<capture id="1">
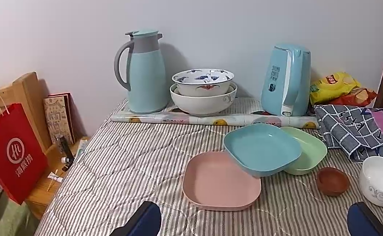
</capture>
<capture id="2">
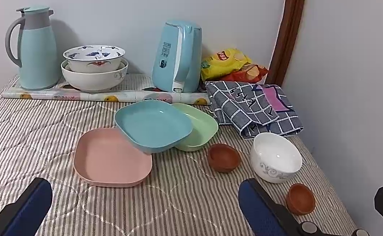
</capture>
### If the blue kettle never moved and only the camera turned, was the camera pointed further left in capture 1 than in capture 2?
yes

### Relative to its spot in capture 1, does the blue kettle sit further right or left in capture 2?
left

